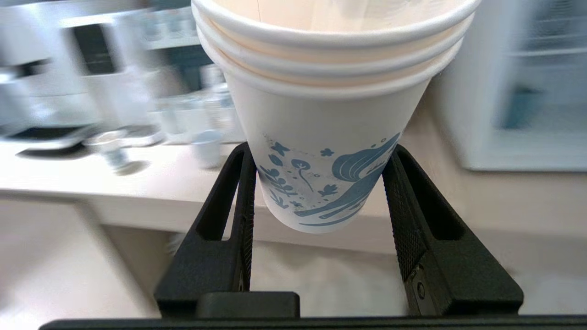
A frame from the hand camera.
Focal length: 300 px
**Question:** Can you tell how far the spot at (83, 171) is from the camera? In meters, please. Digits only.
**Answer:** 0.804

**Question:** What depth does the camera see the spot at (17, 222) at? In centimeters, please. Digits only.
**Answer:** 83.9

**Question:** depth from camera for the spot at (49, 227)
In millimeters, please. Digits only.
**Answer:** 815

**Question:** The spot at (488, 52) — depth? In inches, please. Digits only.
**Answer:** 19.1

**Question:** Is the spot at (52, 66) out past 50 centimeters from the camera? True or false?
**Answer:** True.

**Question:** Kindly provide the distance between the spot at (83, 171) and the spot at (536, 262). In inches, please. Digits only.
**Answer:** 40.4

